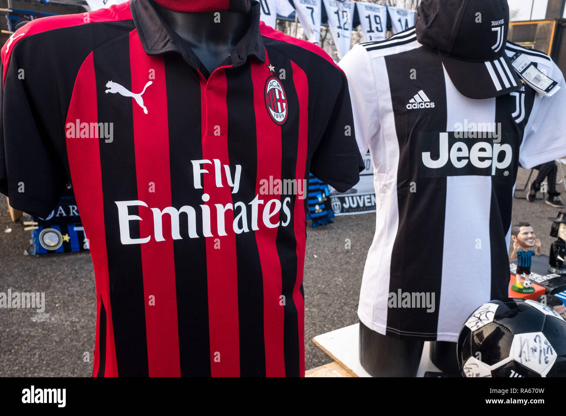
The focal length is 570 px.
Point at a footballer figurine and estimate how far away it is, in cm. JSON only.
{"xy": [524, 254], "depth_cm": 133.6}
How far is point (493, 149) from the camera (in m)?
0.972
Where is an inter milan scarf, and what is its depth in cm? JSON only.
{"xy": [319, 202], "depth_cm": 267.3}
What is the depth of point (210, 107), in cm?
72.7
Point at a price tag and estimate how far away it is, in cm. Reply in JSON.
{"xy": [533, 75], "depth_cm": 102.1}
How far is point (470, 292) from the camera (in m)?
0.978
